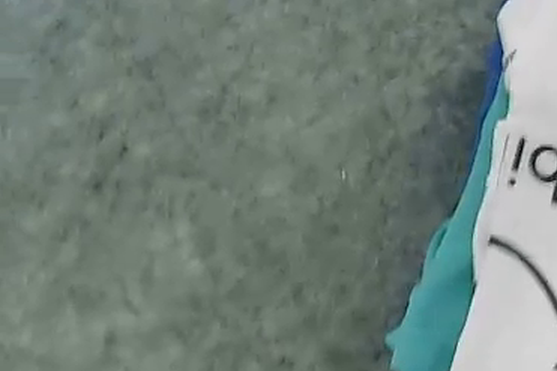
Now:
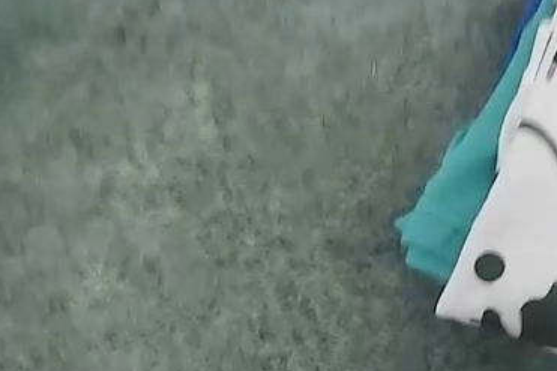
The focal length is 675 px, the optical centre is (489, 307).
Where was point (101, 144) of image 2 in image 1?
[99, 299]
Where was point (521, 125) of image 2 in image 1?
[490, 241]
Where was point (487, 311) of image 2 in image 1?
out of view
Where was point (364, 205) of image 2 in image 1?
[356, 312]
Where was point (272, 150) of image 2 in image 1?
[260, 274]
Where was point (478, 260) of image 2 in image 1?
out of view
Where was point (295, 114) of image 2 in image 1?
[276, 234]
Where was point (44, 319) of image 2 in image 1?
out of view
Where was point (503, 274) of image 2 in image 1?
out of view
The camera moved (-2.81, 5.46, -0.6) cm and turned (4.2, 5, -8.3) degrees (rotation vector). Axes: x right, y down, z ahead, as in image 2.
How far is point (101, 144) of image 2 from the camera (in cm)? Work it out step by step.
Same point in image 1: (99, 299)
Lens distortion: small
With the camera's turn undone = (99, 299) rotated by (-4.2, -5, 8.3) degrees = (19, 285)
Shift in y = 285 − 144 = 141 px
Pixels from centre = 285 − 307 = -22 px
Depth = (focal length × move down − pixels from centre × move ahead) ÷ shift = (675 × 5.46 − (-22) × (-0.6)) ÷ 141 = (3685.5 − 13.2) ÷ 141 = 3672.3 ÷ 141 = 26.0 cm
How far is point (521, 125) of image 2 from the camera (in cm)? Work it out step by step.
Same point in image 1: (490, 241)
Lens distortion: small
With the camera's turn undone = (490, 241) rotated by (-4.2, -5, 8.3) degrees = (437, 287)
Shift in y = 287 − 125 = 162 px
Pixels from centre = 287 − 307 = -20 px
Depth = (focal length × move down − pixels from centre × move ahead) ÷ shift = (675 × 5.46 − (-20) × (-0.6)) ÷ 162 = (3685.5 − 12) ÷ 162 = 3673.5 ÷ 162 = 22.7 cm
